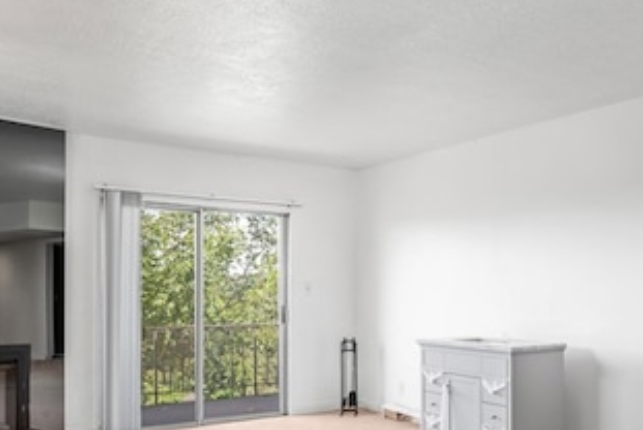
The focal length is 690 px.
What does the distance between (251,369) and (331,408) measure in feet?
2.97

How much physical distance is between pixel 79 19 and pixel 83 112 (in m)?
1.74

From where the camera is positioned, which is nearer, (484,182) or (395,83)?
(395,83)

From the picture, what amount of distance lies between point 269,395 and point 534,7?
4.72 metres

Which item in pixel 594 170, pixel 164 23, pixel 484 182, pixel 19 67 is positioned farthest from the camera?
pixel 484 182

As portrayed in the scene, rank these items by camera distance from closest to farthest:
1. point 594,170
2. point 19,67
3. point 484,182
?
point 19,67 < point 594,170 < point 484,182

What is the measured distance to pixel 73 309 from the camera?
5.42 meters

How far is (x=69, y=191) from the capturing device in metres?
5.55

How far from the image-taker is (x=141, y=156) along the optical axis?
5.93m

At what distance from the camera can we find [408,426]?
19.5ft

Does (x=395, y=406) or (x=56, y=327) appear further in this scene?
(x=395, y=406)

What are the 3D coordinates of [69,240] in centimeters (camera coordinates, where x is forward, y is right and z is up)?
(548, -199, -22)

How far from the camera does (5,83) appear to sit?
172 inches

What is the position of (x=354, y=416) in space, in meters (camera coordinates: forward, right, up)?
(6.42, 0.31, -1.93)

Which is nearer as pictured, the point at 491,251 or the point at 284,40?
the point at 284,40

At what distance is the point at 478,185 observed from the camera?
18.9 ft

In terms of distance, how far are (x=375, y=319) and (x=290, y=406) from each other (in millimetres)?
1190

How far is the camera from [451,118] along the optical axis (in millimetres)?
5186

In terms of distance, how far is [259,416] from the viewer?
6351 mm

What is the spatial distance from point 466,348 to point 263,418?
2.42 m

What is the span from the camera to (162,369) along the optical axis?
20.6 feet

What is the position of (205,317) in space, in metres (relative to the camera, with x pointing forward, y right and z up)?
(6.25, -1.06, -0.95)

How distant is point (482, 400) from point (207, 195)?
3024 millimetres
